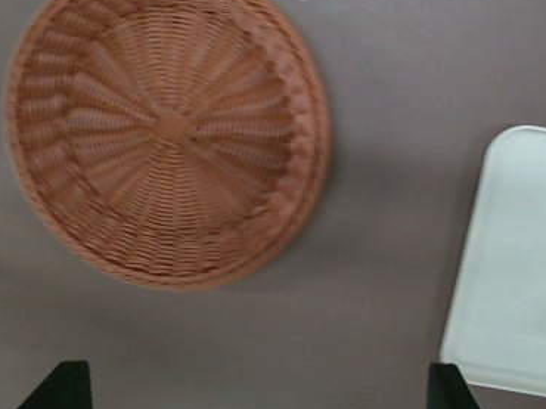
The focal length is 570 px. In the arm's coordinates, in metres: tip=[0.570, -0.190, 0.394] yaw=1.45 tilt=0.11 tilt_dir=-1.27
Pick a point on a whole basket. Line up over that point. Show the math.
Whole basket: at (166, 121)
Spot straight below the gripper: (333, 155)
Offset right in the picture: about -0.157 m
Offset up in the picture: about 0.033 m
Picture right, in the arm's axes = (cos(yaw), sin(yaw)) = (cos(1.45), sin(1.45)) = (0.121, 0.993)
Picture up, in the arm's axes = (-sin(yaw), cos(yaw)) = (-0.993, 0.121)
Move = offset right * picture right + offset up * picture up = -0.157 * (0.121, 0.993) + 0.033 * (-0.993, 0.121) = (-0.052, -0.152) m
Goal = tip + move = (0.570, -0.190) + (-0.052, -0.152) = (0.518, -0.342) m
Distance to move = sqrt((-0.052)^2 + (-0.152)^2) = 0.161 m
Already lined up (within 0.02 m)? 0.161 >= 0.02, so no
